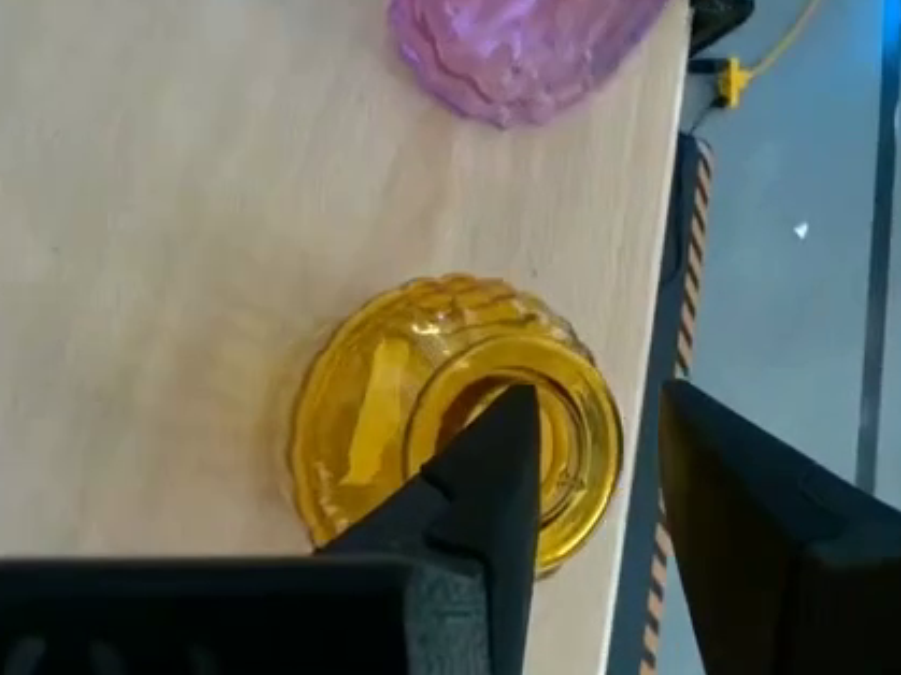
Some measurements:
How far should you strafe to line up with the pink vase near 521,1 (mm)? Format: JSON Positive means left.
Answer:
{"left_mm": 14}
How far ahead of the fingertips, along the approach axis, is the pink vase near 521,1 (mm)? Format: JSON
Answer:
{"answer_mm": 87}
